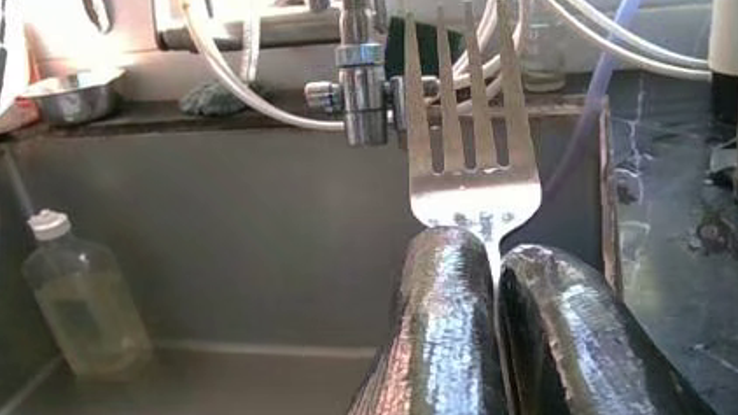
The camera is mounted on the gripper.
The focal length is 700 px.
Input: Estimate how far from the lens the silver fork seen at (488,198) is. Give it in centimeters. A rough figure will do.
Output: 13 centimeters from the camera.
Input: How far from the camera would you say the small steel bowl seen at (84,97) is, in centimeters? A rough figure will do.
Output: About 59 centimeters.
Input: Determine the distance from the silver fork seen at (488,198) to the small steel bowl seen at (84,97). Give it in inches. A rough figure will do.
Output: Somewhere around 22 inches.
